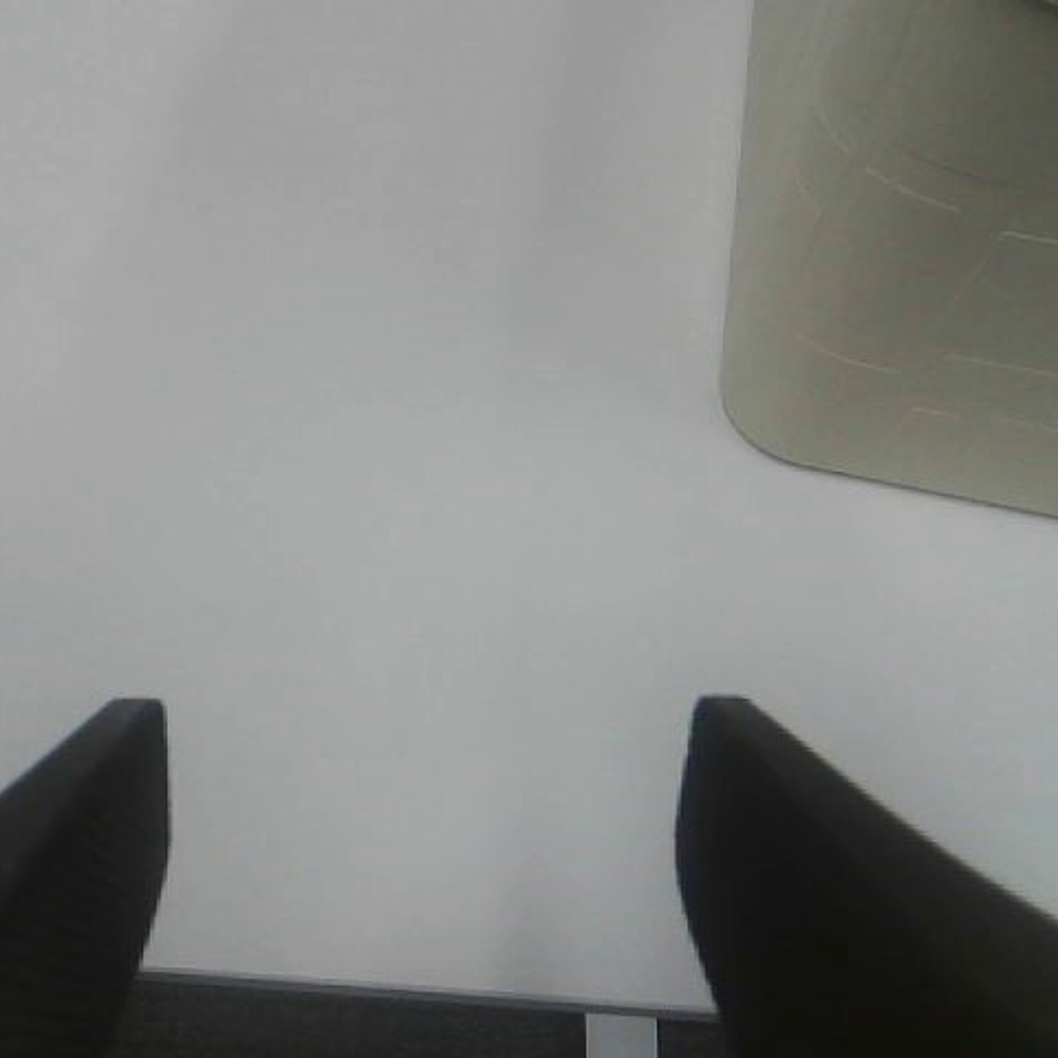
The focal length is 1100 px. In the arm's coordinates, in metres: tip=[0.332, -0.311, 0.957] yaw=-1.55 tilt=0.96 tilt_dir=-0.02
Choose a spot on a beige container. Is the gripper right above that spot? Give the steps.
Beige container: pixel (933, 245)
Where the gripper would land: (353, 1048)
Offset right in the picture ≈ 0.139 m
Offset up in the picture ≈ 0.170 m
Picture right, in the arm's axes = (cos(yaw), sin(yaw)) = (cos(-1.55), sin(-1.55)) = (0.021, -1.000)
Picture up, in the arm's axes = (-sin(yaw), cos(yaw)) = (1.000, 0.021)
Move = offset right · picture right + offset up · picture up = 0.139 · (0.021, -1.000) + 0.170 · (1.000, 0.021) = (0.173, -0.135) m
New position = tip + move = (0.332, -0.311) + (0.173, -0.135) = (0.505, -0.446) m
Distance to move = √(0.173² + (-0.135)²) = 0.219 m
Lined up (within 0.02 m)? 0.219 ≥ 0.02, so no
